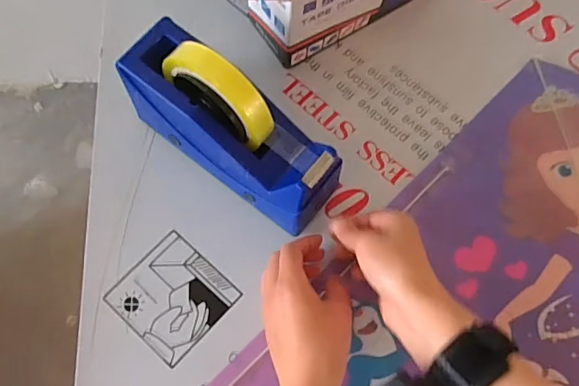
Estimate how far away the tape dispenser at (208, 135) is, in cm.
41.8
